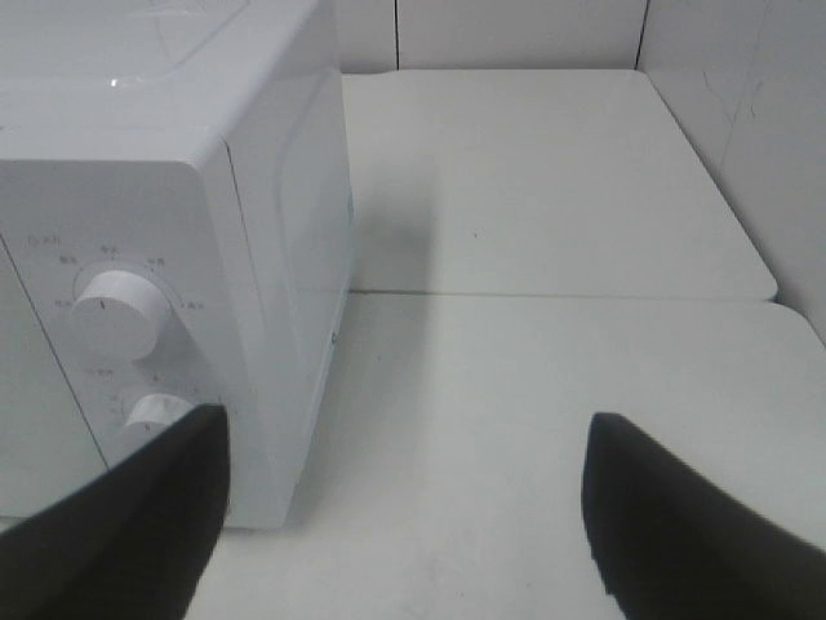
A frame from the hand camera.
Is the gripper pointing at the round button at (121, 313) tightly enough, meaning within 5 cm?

no

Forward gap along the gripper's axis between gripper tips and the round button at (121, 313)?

approximately 5.8 in

